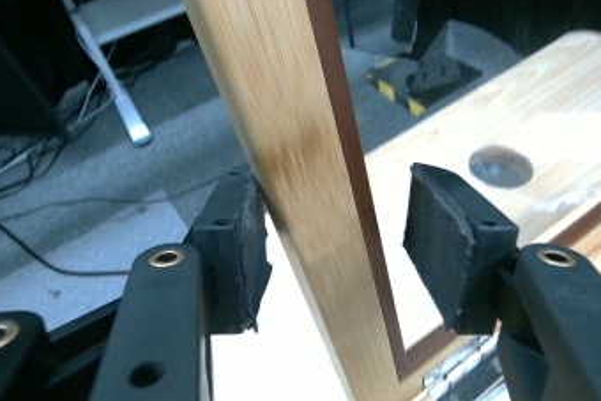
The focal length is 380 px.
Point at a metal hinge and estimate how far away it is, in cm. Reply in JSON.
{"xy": [460, 378], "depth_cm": 15.1}
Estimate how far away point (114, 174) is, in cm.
138.1
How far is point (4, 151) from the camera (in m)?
1.54
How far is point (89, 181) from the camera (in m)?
1.37
